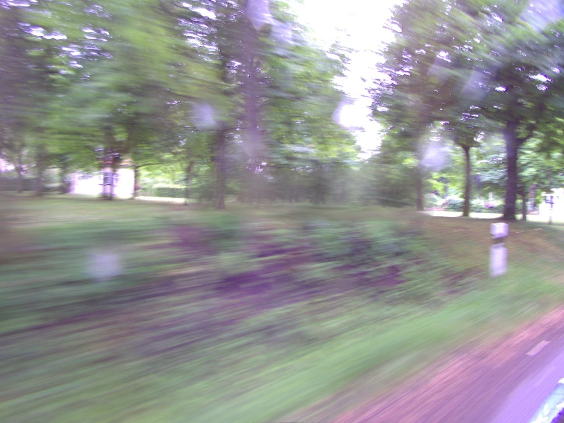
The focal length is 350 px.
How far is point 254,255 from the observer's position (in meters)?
5.69

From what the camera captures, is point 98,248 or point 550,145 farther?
point 550,145

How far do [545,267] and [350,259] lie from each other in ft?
15.3

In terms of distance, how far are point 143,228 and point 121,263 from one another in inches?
38.5

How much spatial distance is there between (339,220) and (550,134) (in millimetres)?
13063

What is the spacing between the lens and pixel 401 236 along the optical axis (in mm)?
8117

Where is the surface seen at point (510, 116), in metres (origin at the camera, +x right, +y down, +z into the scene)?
(8.37, -3.34, 12.57)

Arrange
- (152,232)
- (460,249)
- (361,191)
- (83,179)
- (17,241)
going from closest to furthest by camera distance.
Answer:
(17,241), (152,232), (460,249), (83,179), (361,191)

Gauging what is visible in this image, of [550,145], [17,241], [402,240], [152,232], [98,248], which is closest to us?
[17,241]

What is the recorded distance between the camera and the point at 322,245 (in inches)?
253

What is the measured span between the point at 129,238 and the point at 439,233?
739 cm

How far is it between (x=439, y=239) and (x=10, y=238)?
816 cm

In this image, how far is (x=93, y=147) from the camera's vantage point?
2412cm

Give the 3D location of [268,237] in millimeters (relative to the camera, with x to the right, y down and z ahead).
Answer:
(-243, 436, 6163)

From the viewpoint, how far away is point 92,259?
4.34 m

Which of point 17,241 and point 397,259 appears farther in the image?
point 397,259

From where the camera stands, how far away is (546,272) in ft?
23.5

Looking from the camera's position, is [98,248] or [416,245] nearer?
[98,248]

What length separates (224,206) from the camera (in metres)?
6.68

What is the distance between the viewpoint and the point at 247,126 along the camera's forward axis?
20.6ft

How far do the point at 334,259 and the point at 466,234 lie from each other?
4.75 metres

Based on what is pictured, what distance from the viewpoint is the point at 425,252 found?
22.7ft

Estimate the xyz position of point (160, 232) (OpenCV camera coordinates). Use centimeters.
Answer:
(-190, 32, 554)
